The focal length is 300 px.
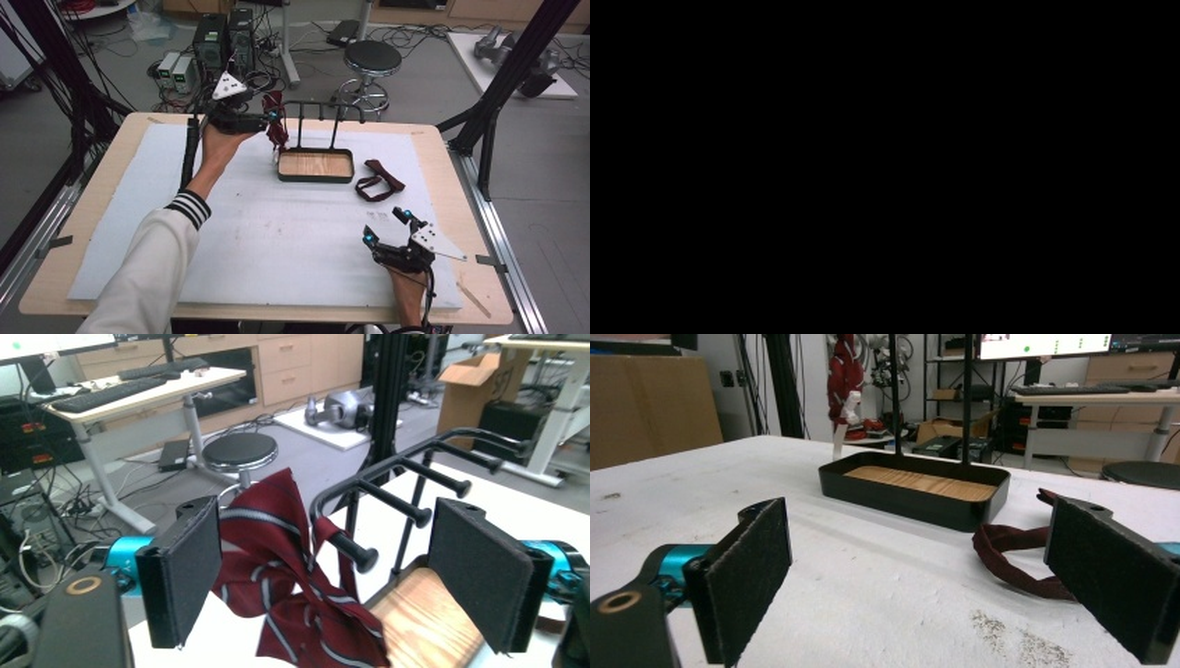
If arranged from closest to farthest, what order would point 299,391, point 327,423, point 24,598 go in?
point 24,598 < point 327,423 < point 299,391

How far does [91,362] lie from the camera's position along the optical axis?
1857 mm

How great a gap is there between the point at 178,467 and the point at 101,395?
92.8 centimetres

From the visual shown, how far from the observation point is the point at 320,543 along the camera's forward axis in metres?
0.16

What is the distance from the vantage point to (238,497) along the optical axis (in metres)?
0.17

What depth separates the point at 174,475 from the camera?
1.99m

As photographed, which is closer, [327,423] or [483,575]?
[483,575]

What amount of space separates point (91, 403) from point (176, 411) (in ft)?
2.23

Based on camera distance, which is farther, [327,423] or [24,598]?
[327,423]

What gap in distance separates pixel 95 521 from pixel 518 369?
270.3 cm

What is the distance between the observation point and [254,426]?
8.821 feet

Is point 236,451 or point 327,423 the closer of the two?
point 236,451

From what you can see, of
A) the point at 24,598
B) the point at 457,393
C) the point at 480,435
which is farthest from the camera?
the point at 457,393

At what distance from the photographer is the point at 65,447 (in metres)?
2.15

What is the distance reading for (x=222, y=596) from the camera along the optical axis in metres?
0.22

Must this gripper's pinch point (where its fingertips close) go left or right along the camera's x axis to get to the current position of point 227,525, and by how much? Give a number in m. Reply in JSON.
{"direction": "left", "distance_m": 0.048}

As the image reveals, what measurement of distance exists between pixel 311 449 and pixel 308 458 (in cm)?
12.5

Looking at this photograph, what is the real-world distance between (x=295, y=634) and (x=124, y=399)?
1271 millimetres

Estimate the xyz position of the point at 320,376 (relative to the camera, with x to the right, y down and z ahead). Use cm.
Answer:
(26.1, -128.4, 310.8)

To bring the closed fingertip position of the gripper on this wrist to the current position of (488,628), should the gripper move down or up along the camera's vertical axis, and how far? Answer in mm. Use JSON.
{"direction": "down", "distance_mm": 25}

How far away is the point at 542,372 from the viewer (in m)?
3.05

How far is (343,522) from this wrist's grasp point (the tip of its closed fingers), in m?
0.38

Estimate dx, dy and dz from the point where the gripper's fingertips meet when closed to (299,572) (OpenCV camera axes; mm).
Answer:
(-7, 32, 52)

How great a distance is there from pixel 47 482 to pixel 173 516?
1118 millimetres

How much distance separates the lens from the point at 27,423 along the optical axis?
1976mm

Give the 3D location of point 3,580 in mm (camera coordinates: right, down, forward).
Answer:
(-1058, 290, 1090)

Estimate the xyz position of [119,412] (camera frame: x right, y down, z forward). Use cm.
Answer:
(-63.9, -32.1, 108.8)
